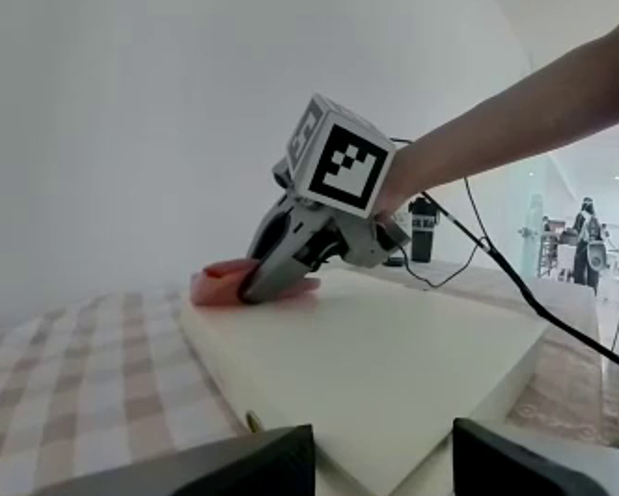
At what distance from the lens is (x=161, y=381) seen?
0.24m

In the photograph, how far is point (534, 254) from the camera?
6.464 ft

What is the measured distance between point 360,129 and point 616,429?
219.2 cm

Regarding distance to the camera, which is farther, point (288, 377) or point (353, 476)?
point (288, 377)

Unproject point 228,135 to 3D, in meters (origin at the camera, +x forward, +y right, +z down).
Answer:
(0.597, -0.176, -0.237)

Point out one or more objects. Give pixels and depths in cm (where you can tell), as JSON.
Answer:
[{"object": "cable", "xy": [575, 330]}, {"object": "slab", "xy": [366, 364], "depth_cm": 13.0}]

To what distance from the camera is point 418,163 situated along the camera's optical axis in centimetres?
24.6

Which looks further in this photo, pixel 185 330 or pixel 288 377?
pixel 185 330

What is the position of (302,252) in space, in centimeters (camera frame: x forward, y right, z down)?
(25.1, -0.6, 0.4)

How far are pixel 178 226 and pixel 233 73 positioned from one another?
340mm

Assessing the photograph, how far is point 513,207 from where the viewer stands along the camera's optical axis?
162.3 cm

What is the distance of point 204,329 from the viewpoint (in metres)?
0.23

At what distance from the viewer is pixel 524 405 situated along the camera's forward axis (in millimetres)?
163

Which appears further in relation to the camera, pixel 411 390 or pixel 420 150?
pixel 420 150

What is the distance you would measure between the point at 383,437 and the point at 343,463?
1.8 centimetres

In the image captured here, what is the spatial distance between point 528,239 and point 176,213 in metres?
2.46

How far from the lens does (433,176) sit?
0.25 metres

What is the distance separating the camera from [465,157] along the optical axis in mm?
226
